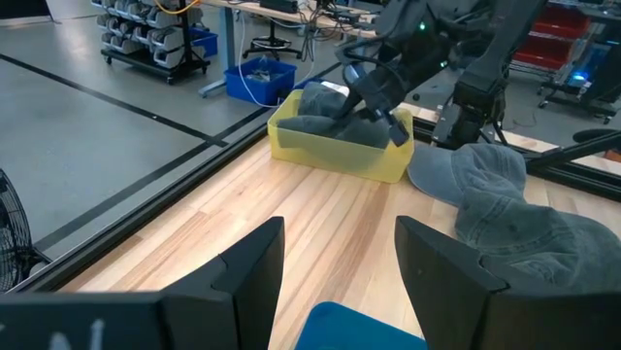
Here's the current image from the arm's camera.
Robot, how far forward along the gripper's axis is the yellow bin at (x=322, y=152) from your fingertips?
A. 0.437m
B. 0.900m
A
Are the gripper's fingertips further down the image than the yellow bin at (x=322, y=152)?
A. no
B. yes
B
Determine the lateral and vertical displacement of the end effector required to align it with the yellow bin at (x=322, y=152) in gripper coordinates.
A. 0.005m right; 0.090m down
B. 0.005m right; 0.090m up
A
